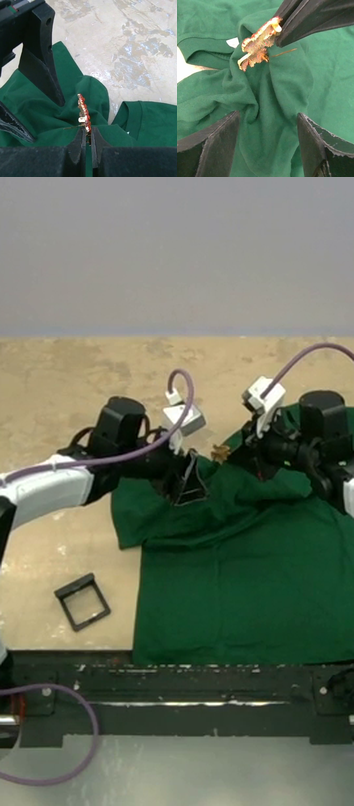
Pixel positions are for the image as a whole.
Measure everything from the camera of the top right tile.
<question>How distant is the brooch at (x=260, y=47) from the gripper fingertips? I need it in inches.</question>
<answer>My estimate: 2.6 in.</answer>
<question>gripper has to go left to reach the thin gold pin at (x=284, y=53)? Return a boolean.</question>
<answer>false</answer>
<question>Where is the white label at (x=232, y=42) left-right relative to the gripper fingers, and how far? I need it in inches.</question>
<answer>About 2.2 in to the left, I think.</answer>
